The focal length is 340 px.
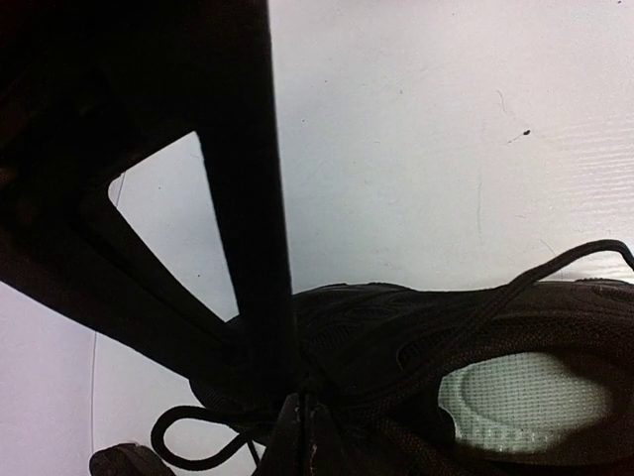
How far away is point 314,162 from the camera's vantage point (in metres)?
0.264

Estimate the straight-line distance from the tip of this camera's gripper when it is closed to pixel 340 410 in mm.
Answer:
10

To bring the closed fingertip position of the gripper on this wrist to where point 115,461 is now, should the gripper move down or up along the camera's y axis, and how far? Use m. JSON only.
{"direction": "down", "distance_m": 0.206}

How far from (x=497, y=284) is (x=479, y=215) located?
0.041 metres

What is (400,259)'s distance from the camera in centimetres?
20.3

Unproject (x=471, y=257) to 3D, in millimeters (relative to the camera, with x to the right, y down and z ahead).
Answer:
(92, 14, 177)

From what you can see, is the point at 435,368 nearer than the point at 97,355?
Yes

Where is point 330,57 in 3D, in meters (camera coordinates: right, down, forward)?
(0.020, -0.162, 0.285)

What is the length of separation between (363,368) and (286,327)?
0.054 meters

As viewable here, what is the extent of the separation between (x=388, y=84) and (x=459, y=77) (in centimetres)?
5.6

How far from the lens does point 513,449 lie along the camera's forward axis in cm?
9.9

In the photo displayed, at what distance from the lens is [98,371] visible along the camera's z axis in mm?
444

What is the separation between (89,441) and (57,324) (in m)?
0.236

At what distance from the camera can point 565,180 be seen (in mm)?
150

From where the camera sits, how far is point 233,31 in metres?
0.029

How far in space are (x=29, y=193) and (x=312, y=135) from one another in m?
0.253

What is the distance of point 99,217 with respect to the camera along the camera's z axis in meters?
0.062

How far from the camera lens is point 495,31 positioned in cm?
19.2

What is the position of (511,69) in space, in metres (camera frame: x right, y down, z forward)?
(0.137, -0.109, 0.181)

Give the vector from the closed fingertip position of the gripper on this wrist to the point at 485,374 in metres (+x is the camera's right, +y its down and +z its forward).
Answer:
(0.074, 0.007, 0.025)

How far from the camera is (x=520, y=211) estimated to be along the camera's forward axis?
164 millimetres

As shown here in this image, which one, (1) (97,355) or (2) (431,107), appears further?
(1) (97,355)

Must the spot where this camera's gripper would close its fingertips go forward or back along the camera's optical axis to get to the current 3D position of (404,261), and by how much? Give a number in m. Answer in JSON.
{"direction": "forward", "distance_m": 0.107}

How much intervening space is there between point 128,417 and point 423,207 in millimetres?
438

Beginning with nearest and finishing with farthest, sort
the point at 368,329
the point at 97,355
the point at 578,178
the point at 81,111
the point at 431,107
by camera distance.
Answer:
1. the point at 81,111
2. the point at 368,329
3. the point at 578,178
4. the point at 431,107
5. the point at 97,355

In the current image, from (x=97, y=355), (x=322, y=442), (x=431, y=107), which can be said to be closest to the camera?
(x=322, y=442)

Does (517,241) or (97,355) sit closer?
(517,241)
